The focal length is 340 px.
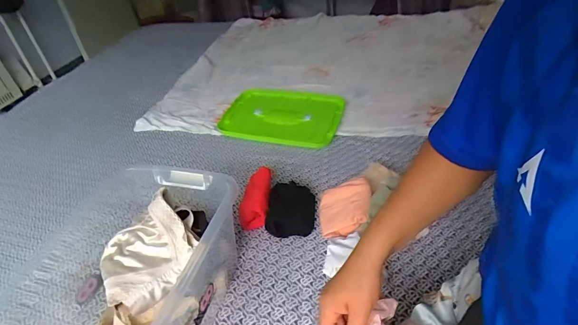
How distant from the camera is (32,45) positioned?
209.7 centimetres

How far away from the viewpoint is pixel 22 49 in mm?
2067

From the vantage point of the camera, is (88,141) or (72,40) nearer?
(88,141)

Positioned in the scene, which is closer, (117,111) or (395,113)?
(395,113)

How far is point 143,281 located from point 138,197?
31.0 centimetres

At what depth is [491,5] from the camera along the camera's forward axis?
1479 mm

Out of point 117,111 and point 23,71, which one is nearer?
point 117,111

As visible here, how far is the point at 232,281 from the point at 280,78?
35.88 inches

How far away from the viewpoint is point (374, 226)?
1.335 ft

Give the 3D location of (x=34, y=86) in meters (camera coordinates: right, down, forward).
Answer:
(-1.615, -0.481, 2.175)

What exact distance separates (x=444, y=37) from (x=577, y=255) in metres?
1.415

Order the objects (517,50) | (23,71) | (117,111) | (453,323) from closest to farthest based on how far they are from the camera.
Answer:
(517,50)
(453,323)
(117,111)
(23,71)

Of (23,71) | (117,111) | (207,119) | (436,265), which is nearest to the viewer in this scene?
(436,265)

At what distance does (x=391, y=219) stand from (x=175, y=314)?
36.2 centimetres

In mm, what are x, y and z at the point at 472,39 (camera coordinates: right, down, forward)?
(723, -485, 1352)

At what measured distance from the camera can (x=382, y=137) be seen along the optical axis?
918 mm

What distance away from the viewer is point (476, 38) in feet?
4.453

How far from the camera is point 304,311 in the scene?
21.43 inches

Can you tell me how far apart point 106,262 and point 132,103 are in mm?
759

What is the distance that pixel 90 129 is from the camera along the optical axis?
1081 millimetres

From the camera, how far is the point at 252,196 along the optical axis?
67.5 centimetres

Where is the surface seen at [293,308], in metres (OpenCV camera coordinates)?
(0.008, 0.234, 0.550)
